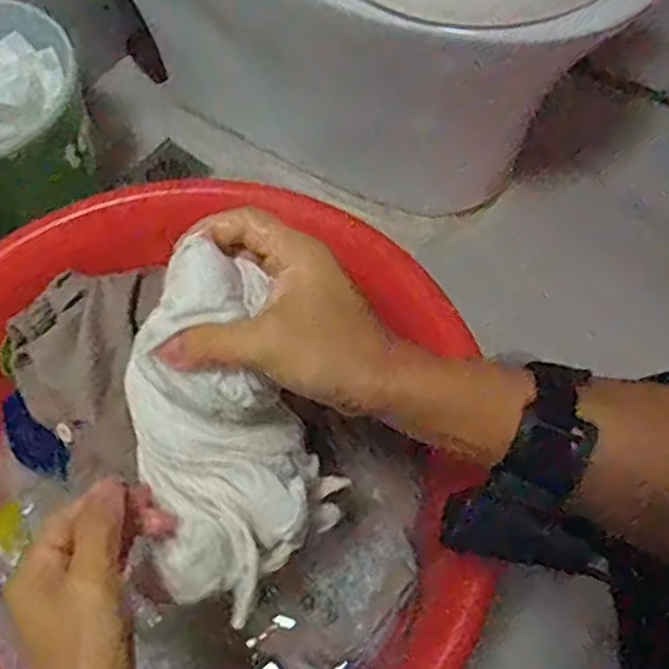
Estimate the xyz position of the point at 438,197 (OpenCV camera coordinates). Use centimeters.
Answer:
(15.3, -20.3, 110.6)

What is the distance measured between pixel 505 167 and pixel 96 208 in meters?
0.599

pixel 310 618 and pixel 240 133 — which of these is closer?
pixel 310 618

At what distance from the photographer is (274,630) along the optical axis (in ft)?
1.954

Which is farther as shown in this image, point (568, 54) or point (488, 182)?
point (488, 182)

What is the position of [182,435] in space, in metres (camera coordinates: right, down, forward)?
(-0.090, 0.060, 0.437)

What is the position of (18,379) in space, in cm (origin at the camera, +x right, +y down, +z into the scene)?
(-28.7, 4.1, 67.3)

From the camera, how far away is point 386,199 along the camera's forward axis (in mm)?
1142

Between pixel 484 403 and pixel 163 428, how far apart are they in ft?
0.618

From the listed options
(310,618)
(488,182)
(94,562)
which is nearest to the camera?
(94,562)

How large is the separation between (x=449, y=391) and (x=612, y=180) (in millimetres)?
703

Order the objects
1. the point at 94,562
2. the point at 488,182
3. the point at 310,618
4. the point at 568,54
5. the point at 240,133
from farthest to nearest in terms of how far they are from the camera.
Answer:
the point at 240,133 > the point at 488,182 > the point at 568,54 > the point at 310,618 > the point at 94,562

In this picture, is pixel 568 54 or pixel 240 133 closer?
pixel 568 54

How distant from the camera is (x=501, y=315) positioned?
1185 millimetres

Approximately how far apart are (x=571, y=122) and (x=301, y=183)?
0.426m

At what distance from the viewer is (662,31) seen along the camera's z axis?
81.0cm

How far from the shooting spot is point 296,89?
106.6 centimetres

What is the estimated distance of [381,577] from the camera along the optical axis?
61.0 cm

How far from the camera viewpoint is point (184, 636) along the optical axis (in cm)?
58.8

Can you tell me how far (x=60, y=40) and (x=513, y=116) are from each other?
1.922ft

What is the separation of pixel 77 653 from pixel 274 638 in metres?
0.278

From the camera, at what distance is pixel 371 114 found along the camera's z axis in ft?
3.449

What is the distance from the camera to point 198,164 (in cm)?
123.8
